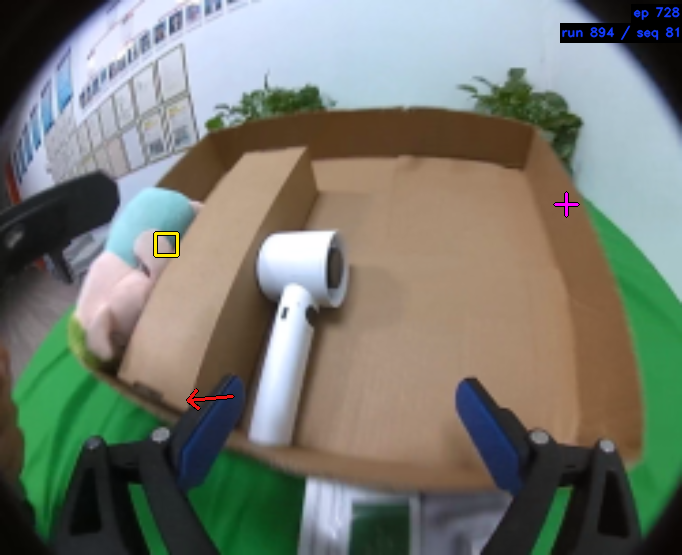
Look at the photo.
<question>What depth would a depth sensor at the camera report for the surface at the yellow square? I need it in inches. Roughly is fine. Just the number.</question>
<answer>8</answer>
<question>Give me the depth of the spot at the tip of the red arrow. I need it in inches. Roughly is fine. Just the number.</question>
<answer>5</answer>
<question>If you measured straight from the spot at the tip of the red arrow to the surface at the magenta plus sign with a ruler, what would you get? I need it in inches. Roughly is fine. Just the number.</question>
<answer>12</answer>
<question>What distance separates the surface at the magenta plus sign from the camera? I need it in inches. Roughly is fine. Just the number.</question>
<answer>7</answer>
